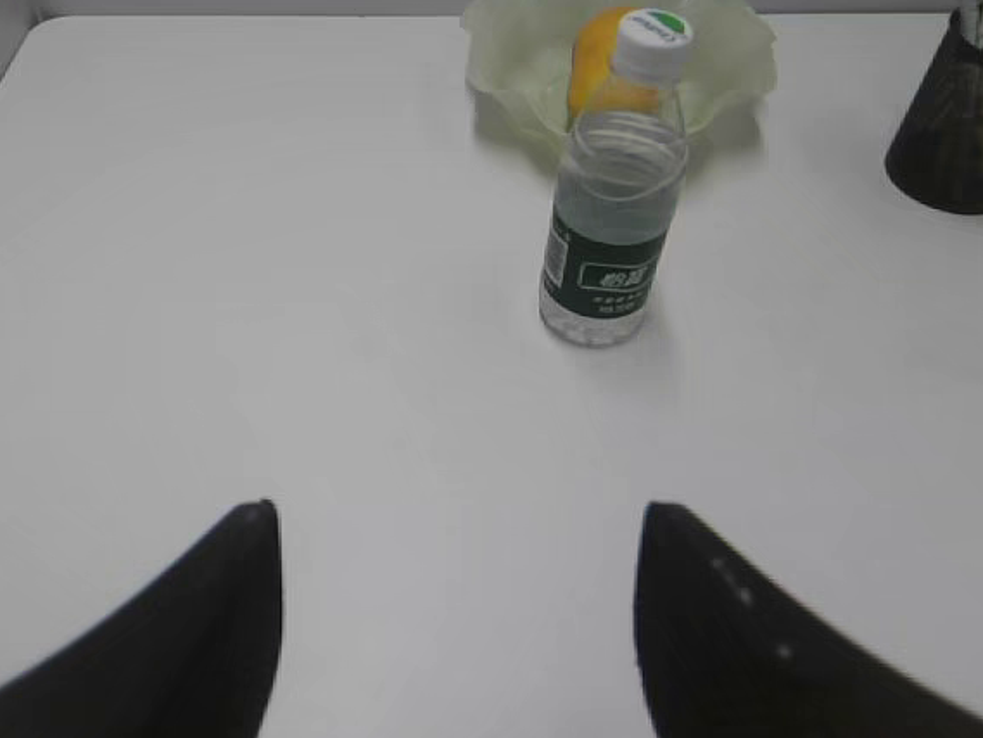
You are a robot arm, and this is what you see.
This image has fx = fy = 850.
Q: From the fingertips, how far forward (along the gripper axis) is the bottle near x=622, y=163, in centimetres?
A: 27.5 cm in the pointing direction.
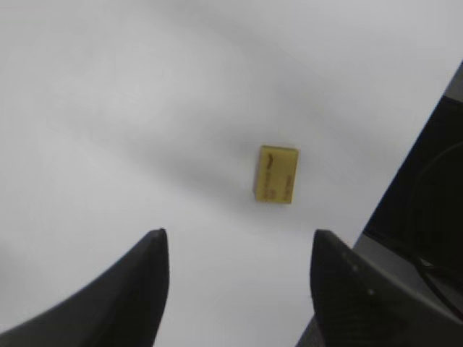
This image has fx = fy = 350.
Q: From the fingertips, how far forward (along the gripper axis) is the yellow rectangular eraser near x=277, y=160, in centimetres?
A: 8.6 cm in the pointing direction.
